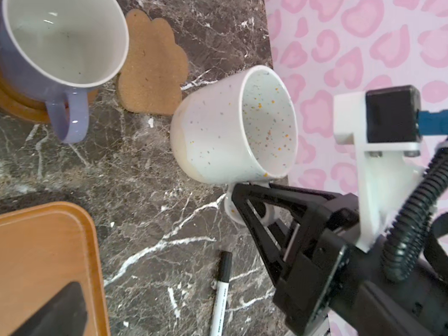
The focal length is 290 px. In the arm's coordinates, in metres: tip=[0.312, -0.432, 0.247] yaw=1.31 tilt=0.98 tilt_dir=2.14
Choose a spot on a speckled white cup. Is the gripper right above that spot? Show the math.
Speckled white cup: at (235, 125)
Where the gripper would land: (27, 237)
Gap right in the image ≈ 0.083 m
Gap up in the image ≈ 0.079 m
Image right, in the arm's axes = (cos(yaw), sin(yaw)) = (cos(1.31), sin(1.31)) = (0.258, 0.966)
Image up, in the arm's axes = (-sin(yaw), cos(yaw)) = (-0.966, 0.258)
Move = gap right × image right + gap up × image up = 0.083 × (0.258, 0.966) + 0.079 × (-0.966, 0.258) = (-0.055, 0.101) m
New position = tip + move = (0.312, -0.432) + (-0.055, 0.101) = (0.257, -0.331) m
Distance to move = √((-0.055)² + 0.101²) = 0.115 m
Lined up (within 0.02 m)? 0.115 ≥ 0.02, so no
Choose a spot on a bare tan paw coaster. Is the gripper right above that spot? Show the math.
Bare tan paw coaster: at (156, 66)
Where the gripper would land: (27, 237)
Gap right in the image ≈ 0.119 m
Gap up in the image ≈ 0.184 m
Image right, in the arm's axes = (cos(yaw), sin(yaw)) = (cos(1.31), sin(1.31)) = (0.258, 0.966)
Image up, in the arm's axes = (-sin(yaw), cos(yaw)) = (-0.966, 0.258)
Move = gap right × image right + gap up × image up = 0.119 × (0.258, 0.966) + 0.184 × (-0.966, 0.258) = (-0.147, 0.162) m
New position = tip + move = (0.312, -0.432) + (-0.147, 0.162) = (0.165, -0.270) m
Distance to move = √((-0.147)² + 0.162²) = 0.219 m
Lined up (within 0.02 m)? 0.219 ≥ 0.02, so no
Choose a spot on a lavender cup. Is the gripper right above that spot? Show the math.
Lavender cup: at (58, 34)
Where the gripper would land: (27, 237)
Gap right in the image ≈ 0.004 m
Gap up in the image ≈ 0.178 m
Image right, in the arm's axes = (cos(yaw), sin(yaw)) = (cos(1.31), sin(1.31)) = (0.258, 0.966)
Image up, in the arm's axes = (-sin(yaw), cos(yaw)) = (-0.966, 0.258)
Move = gap right × image right + gap up × image up = 0.004 × (0.258, 0.966) + 0.178 × (-0.966, 0.258) = (-0.171, 0.050) m
New position = tip + move = (0.312, -0.432) + (-0.171, 0.050) = (0.141, -0.382) m
Distance to move = √((-0.171)² + 0.050²) = 0.178 m
Lined up (within 0.02 m)? 0.178 ≥ 0.02, so no
